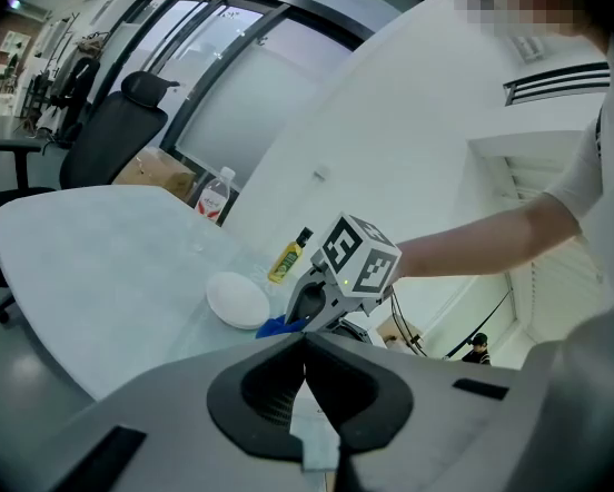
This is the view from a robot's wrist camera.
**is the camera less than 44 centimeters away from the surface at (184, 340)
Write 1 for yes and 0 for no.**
1

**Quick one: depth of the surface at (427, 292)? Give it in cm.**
Roughly 145.7 centimeters.

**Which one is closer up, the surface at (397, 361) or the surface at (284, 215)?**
The surface at (397, 361).

